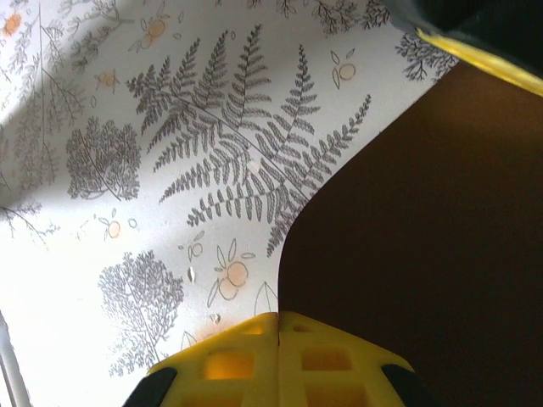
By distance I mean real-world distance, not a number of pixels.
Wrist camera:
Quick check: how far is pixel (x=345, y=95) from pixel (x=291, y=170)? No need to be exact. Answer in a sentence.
I'd say 4 centimetres.
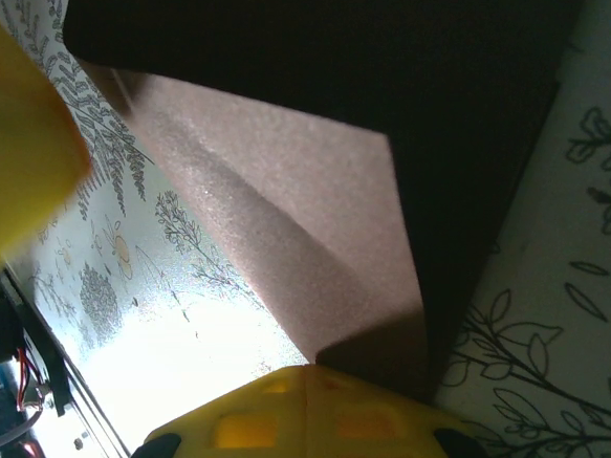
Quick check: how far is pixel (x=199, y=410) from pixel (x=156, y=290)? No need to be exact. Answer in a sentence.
I'd say 8 centimetres.
